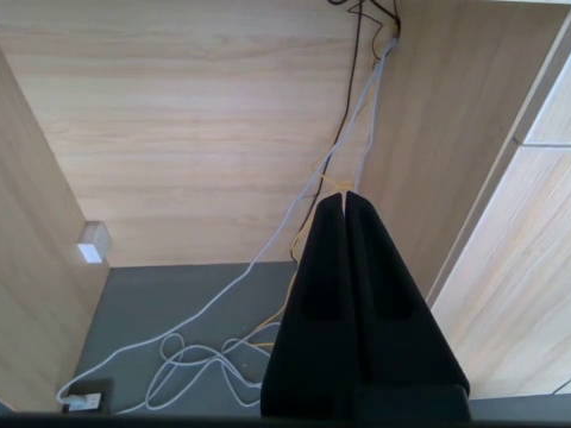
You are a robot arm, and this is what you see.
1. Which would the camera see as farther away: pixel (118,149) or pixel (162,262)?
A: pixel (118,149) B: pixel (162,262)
B
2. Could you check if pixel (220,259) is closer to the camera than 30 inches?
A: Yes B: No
B
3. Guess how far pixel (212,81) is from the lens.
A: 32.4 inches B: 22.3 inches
A
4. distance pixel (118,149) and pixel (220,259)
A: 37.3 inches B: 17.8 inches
B
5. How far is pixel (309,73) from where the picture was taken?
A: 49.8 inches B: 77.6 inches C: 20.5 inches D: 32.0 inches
D
